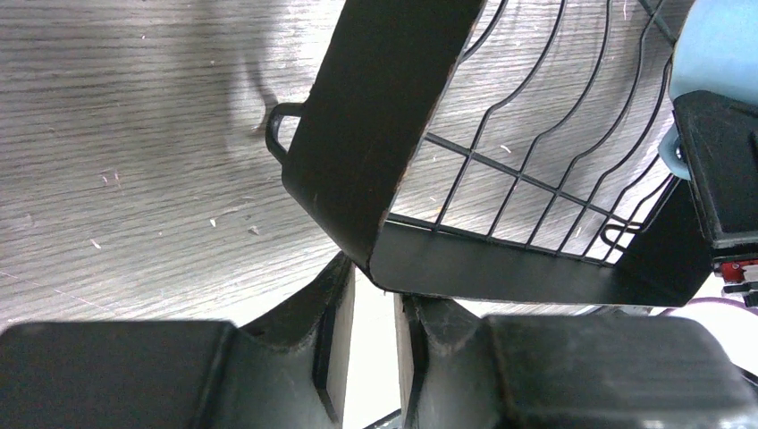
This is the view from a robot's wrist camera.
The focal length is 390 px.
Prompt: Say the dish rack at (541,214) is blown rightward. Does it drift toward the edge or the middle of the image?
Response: the edge

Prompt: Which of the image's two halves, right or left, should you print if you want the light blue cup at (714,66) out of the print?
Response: left

